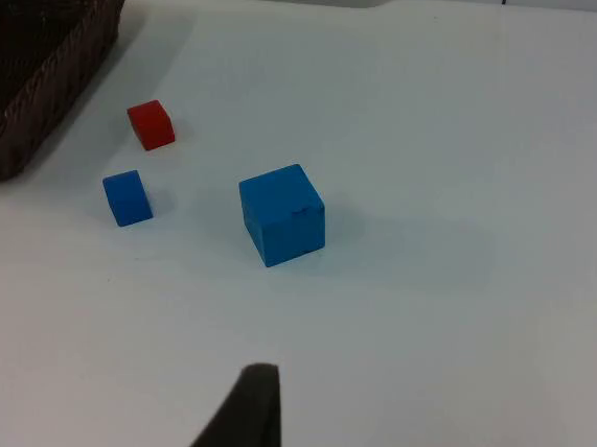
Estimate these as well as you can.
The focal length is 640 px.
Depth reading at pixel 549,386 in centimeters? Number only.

41.2

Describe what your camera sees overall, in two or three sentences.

A pale, smooth surface holds two blue blocks, one bigger than the other, and a small red block. Part of a dark brown woven object, probably a basket, shows in the upper left corner. A blurry black shape, likely part of my gripper, sticks up from the bottom edge.

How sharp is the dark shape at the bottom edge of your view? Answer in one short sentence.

It looks blurry and out of focus.

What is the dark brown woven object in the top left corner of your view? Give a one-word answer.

Basket

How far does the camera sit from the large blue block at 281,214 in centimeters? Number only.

45.3

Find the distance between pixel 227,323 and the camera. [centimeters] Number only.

45.1

